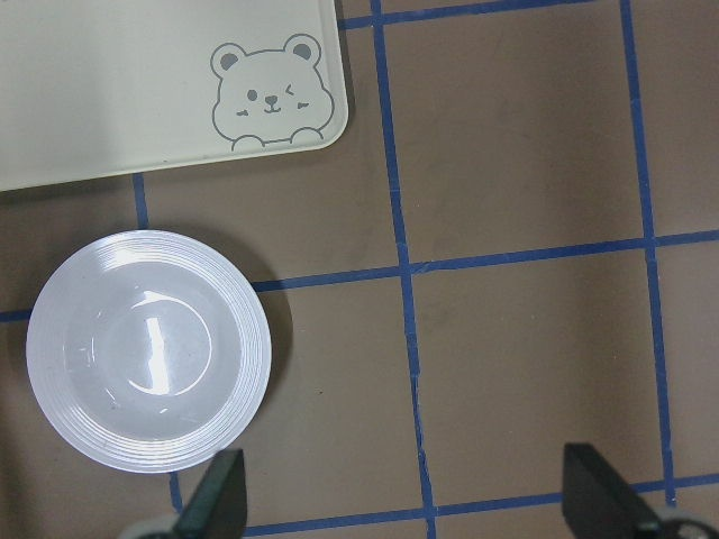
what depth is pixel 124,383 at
Pixel 124,383 sits about 19.6 in away.
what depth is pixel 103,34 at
Pixel 103,34 sits about 19.4 in away.
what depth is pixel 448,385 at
Pixel 448,385 sits about 19.9 in away.
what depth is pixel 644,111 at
Pixel 644,111 sits about 19.6 in away.
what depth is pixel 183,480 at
Pixel 183,480 sits about 20.1 in away.
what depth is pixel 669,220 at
Pixel 669,220 sits about 19.7 in away.
